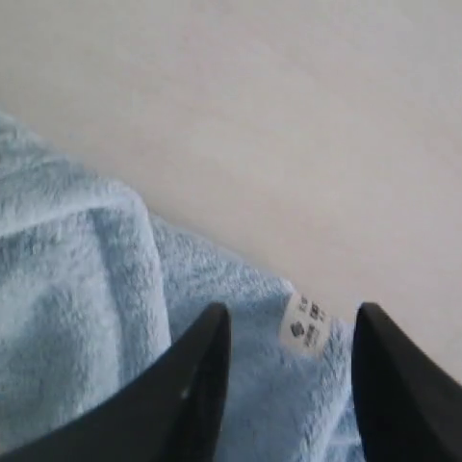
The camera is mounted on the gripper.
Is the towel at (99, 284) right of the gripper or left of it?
For the towel at (99, 284), it's left.
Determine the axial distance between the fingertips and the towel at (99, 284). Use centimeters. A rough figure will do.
Roughly 7 cm.
